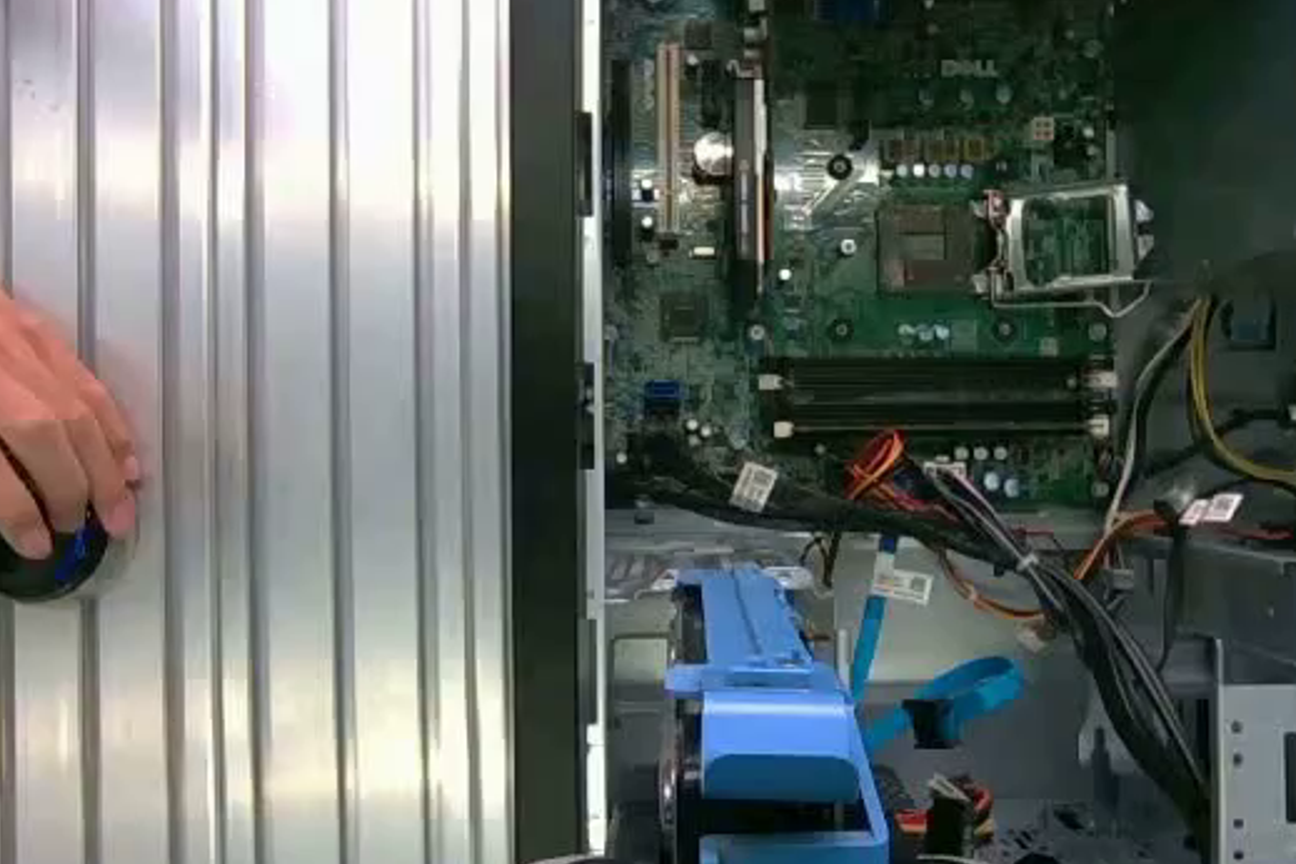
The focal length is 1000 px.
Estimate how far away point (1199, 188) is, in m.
0.390
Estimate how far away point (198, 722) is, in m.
0.460
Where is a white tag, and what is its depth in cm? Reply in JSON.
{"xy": [752, 488], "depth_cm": 37.5}
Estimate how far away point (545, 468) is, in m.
0.291
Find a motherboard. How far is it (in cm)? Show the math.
Pixel: (812, 163)
Opposite edges: (843, 465), (870, 16)
Apparent size = √((870 - 843)² + (465 - 16)²) = 450 px
True size ≈ 20.7 cm
Depth = focal length · true size / apparent size = 1000 · 20.7 / 450 = 46.0 cm
